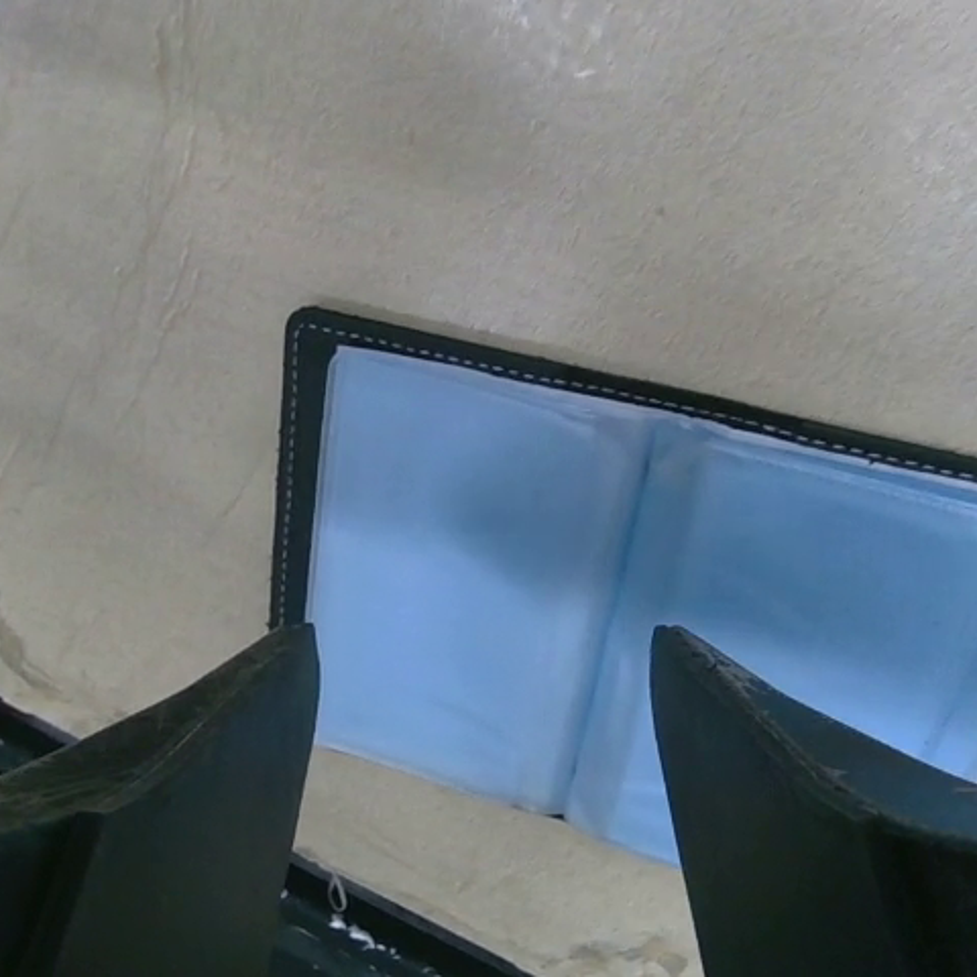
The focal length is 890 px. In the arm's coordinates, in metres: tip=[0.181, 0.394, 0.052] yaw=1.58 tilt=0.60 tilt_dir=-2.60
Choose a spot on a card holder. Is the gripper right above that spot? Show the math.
Card holder: at (538, 507)
Where the gripper would land: (536, 585)
Offset right in the image: about 0.000 m
Offset up in the image: about 0.016 m
Image right, in the arm's axes = (cos(yaw), sin(yaw)) = (cos(1.58), sin(1.58)) = (-0.009, 1.000)
Image up, in the arm's axes = (-sin(yaw), cos(yaw)) = (-1.000, -0.009)
Move = offset right * image right + offset up * image up = 0.000 * (-0.009, 1.000) + 0.016 * (-1.000, -0.009) = (-0.016, 0.000) m
Goal = tip + move = (0.181, 0.394) + (-0.016, 0.000) = (0.165, 0.394) m
Distance to move = sqrt((-0.016)^2 + 0.000^2) = 0.016 m
Lined up (within 0.02 m)? 0.016 < 0.02, so yes
